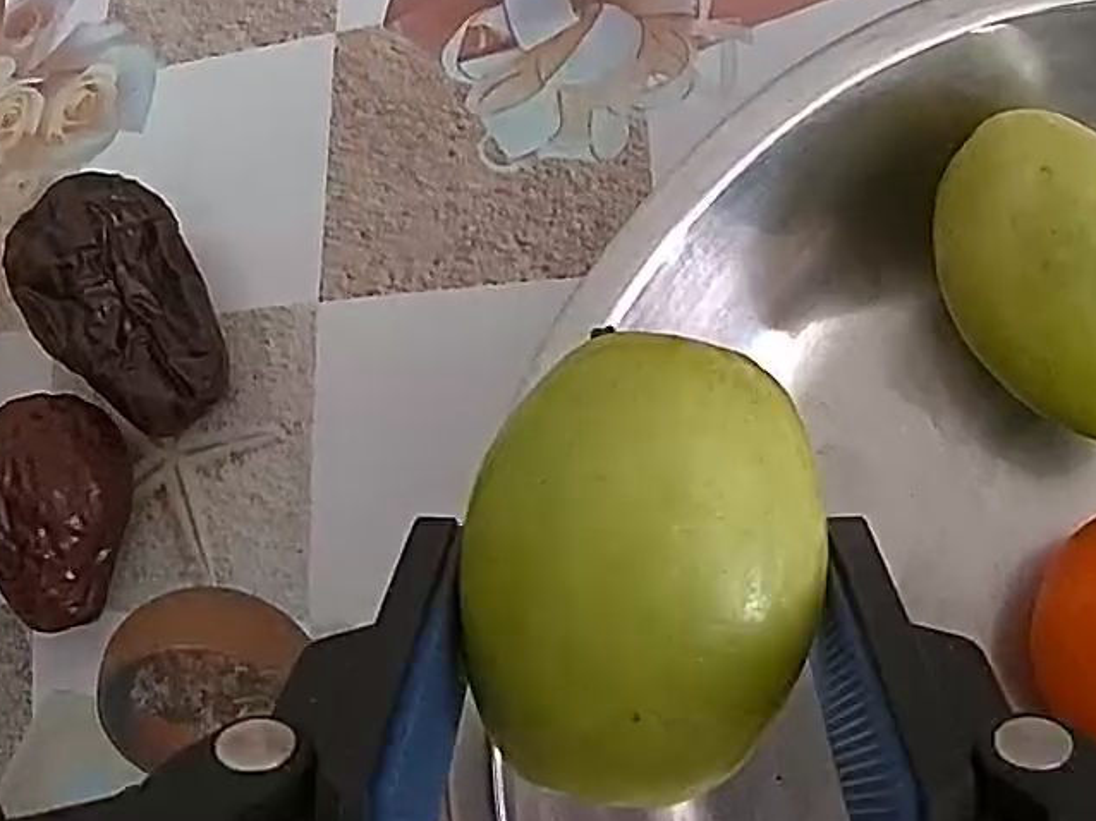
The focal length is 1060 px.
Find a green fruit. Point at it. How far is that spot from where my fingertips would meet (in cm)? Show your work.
Where the fingertips would meet: pixel (638, 567), depth ≈ 12.9 cm
Green fruit: pixel (645, 567), depth ≈ 9.7 cm
Forward = object depth − fingertip depth = 9.7 − 12.9 = -3.2 cm
Right of the fingertips ≈ 0.0 cm
Down from the fingertips ≈ -0.9 cm
Total distance = √(forward² + right² + down²) = √((-3.2)² + 0.0² + (-0.9)²) = 3.3 cm
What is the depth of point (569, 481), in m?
0.100
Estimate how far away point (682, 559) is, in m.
0.097
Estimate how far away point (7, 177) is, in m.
0.226
